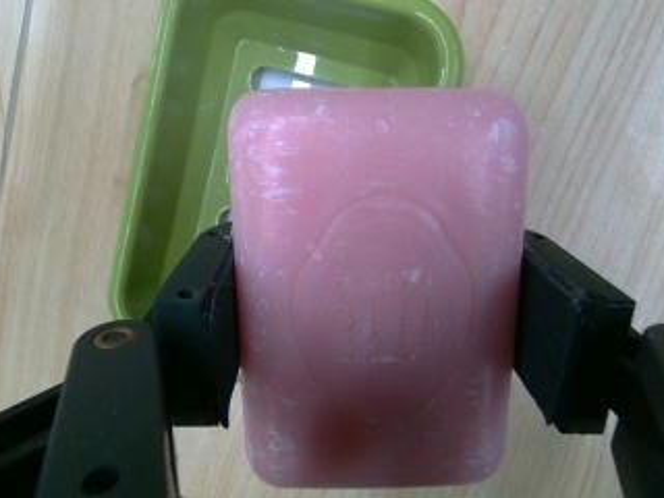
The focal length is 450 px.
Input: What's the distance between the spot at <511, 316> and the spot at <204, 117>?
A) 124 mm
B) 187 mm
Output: A
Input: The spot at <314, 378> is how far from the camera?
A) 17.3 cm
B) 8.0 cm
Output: B
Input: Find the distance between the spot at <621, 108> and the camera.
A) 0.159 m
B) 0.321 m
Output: A
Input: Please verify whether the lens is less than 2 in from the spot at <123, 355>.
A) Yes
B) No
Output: B
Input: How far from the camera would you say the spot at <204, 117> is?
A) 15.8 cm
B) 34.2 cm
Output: A
